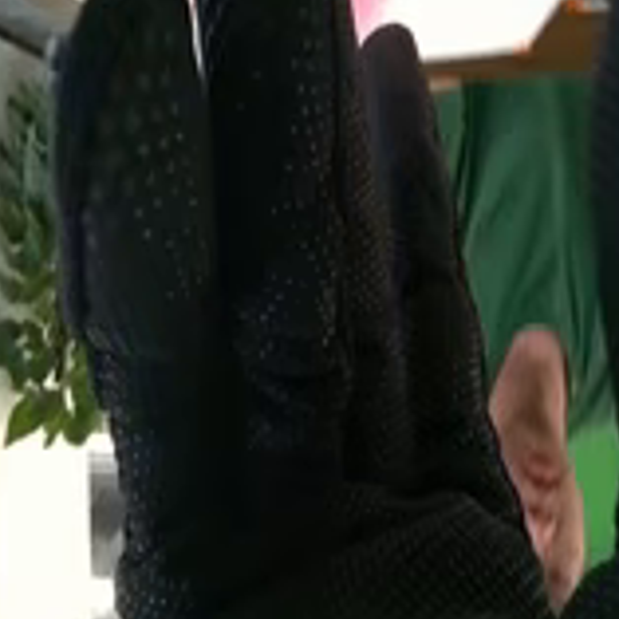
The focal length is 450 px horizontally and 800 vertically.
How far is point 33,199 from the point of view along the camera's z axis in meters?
2.408

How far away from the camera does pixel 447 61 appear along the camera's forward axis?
0.352 metres

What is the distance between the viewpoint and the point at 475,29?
0.294m

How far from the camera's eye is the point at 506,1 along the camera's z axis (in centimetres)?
25.4

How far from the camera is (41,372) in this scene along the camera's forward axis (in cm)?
242.3
